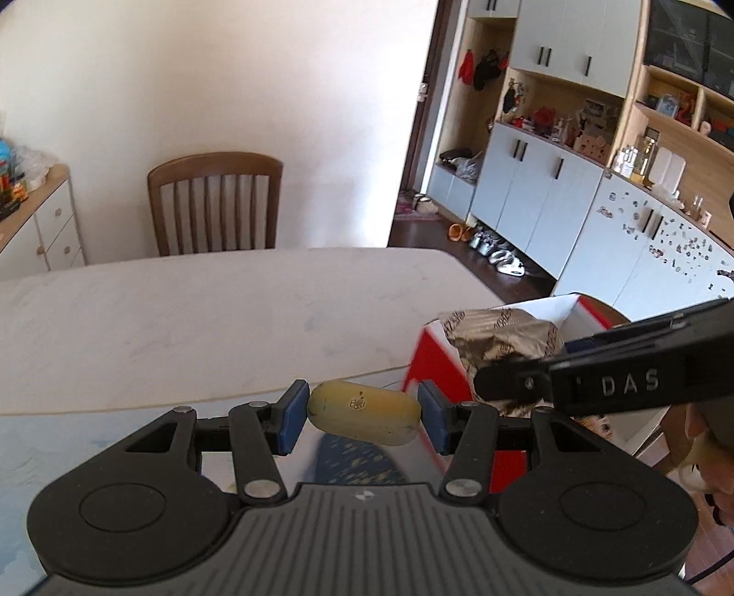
**Question:** What depth does the camera see the spot at [128, 263] at, in centimetres? Reply in plain English.
**Answer:** Maybe 48.1 cm.

**Question:** Give me the range from the camera to the spot at [587, 154]. (Unit: centimetres) Reply in plain English.
**Answer:** Estimated at 170.4 cm.

**Question:** Is the spot at [210, 281] more than 100 cm from where the picture was taken? Write 1 for yes and 0 for no.
**Answer:** 0

